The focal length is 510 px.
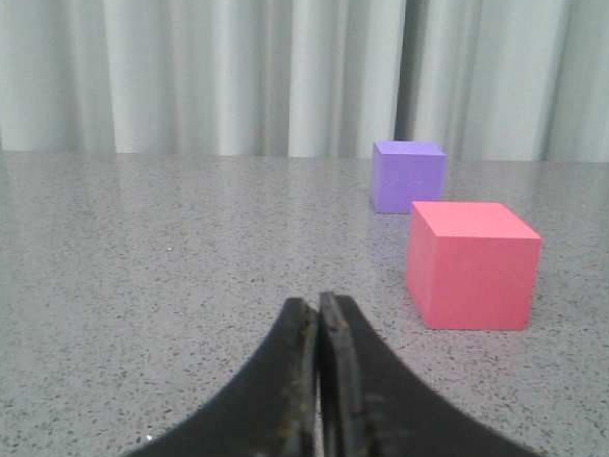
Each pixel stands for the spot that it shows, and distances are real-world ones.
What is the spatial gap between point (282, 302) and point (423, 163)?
22.1cm

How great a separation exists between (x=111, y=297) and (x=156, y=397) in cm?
10.8

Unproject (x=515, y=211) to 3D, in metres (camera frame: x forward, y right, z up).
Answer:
(0.514, 0.214, 0.017)

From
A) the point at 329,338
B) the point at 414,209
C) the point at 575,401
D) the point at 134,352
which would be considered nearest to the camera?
the point at 329,338

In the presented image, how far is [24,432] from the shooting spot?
22.6cm

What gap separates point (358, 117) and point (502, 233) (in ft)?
1.486

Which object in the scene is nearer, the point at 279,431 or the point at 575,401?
the point at 279,431

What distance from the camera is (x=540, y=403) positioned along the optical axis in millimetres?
249

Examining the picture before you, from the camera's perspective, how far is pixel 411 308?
0.329 metres

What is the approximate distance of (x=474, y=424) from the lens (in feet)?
0.224

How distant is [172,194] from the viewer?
537mm

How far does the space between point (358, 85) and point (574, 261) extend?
39.4 cm

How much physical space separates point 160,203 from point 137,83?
245 mm

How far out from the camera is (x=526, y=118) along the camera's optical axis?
2.315 feet

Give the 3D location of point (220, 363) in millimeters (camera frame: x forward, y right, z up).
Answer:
(271, -44, -71)

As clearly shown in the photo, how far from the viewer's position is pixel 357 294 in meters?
0.344

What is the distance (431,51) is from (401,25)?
0.055 meters

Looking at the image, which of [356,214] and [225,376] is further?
[356,214]

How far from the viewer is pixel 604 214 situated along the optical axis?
50.9 centimetres

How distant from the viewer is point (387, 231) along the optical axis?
17.81 inches

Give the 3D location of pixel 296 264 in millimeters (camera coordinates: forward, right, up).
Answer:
(385, -6, -27)

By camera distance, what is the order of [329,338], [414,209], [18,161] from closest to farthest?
[329,338] → [414,209] → [18,161]

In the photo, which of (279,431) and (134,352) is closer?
(279,431)
